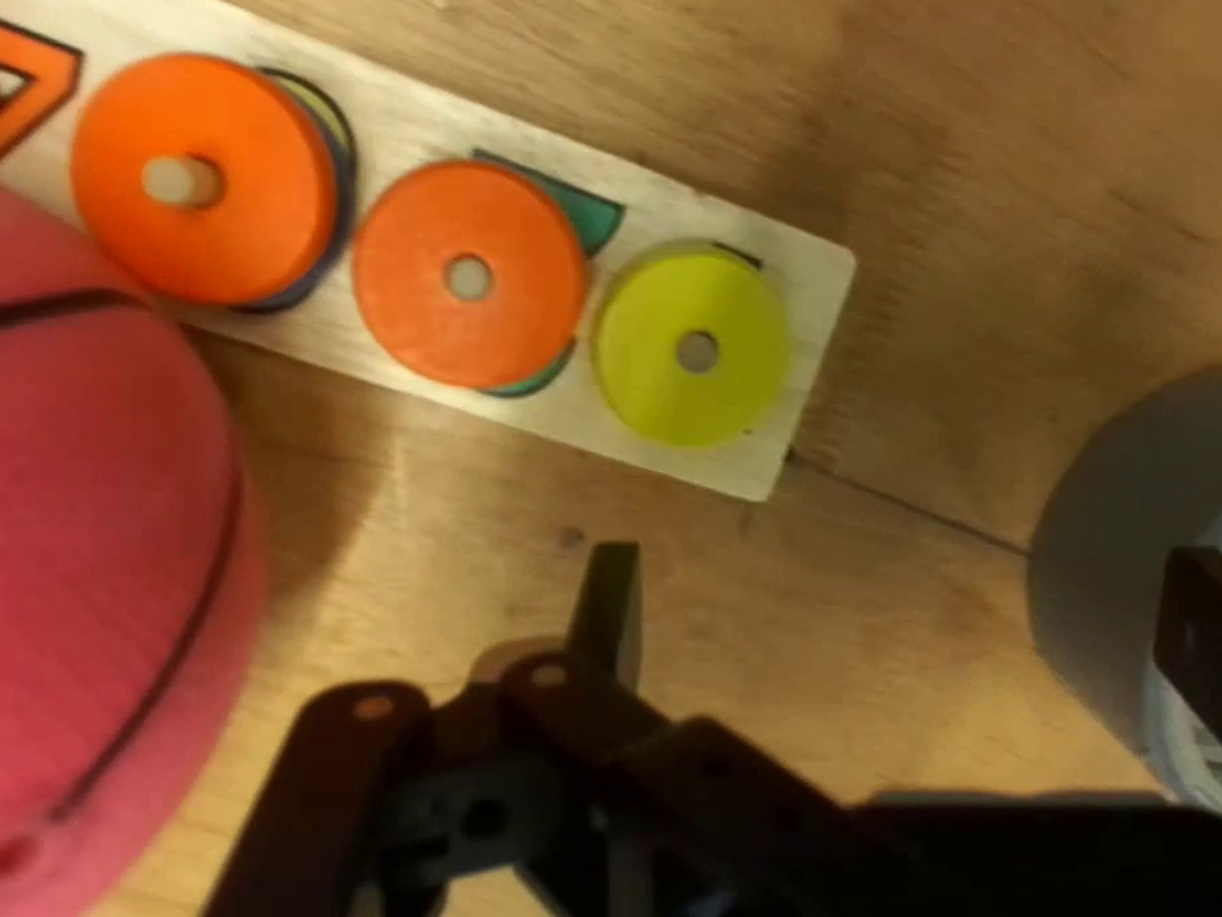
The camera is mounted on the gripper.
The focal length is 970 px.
Held up as a printed transparency and seen from its printed side, which side of the yellow disc at column 690, row 340 would the ball at column 63, row 546 be on, right or left? Answer: left
Along the camera's left-right direction, which way would the ball at column 63, row 546 have to move to get farther from the yellow disc at column 690, row 340: left or right? Answer: left
